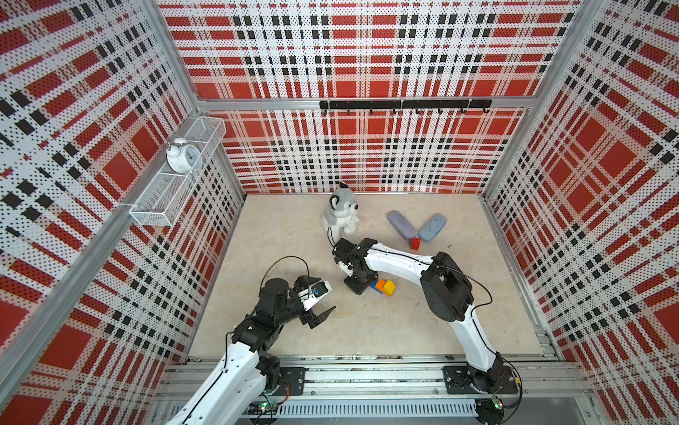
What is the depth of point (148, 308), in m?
0.70
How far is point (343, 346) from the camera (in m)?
0.82
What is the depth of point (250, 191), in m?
1.26
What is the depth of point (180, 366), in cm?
82.4
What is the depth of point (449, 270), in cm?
56.2
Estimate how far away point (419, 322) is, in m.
0.86
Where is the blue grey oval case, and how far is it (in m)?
(436, 222), 1.090 m
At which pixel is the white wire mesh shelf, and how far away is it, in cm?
(158, 204), 69.4 cm
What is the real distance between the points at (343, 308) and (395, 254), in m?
0.37
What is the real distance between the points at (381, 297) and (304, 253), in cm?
35.2
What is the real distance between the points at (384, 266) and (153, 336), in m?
0.68
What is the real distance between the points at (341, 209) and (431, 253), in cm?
41.3
